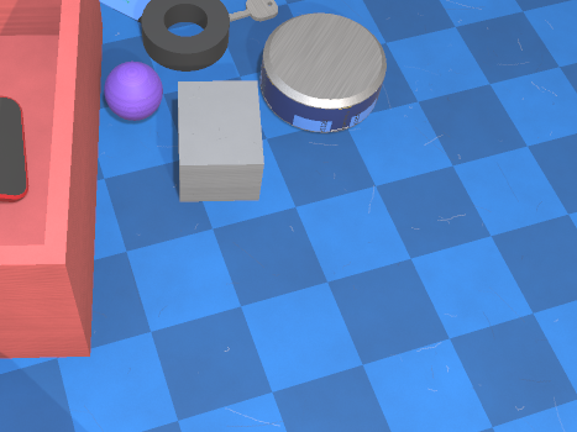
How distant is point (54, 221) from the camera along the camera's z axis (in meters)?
0.40

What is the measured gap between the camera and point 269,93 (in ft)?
1.90

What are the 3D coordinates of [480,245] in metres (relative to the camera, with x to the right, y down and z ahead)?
(0.124, 0.019, 0.556)

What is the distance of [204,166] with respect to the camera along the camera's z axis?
0.51 metres

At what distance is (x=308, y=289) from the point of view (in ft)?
1.73

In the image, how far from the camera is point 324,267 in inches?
21.06

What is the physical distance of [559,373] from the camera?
0.52m

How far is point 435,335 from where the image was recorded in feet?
1.70

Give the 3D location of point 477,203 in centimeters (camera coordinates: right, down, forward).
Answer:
(12.5, -0.8, 57.2)

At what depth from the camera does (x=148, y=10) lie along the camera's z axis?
1.986 feet

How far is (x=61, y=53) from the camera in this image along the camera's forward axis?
44.8 centimetres
